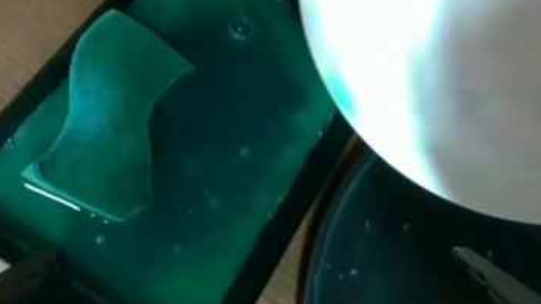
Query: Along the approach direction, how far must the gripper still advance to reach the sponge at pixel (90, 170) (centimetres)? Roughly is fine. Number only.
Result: 17
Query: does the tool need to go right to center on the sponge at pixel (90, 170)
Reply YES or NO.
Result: NO
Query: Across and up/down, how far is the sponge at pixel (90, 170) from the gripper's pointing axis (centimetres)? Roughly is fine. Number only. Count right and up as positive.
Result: (-10, -9)
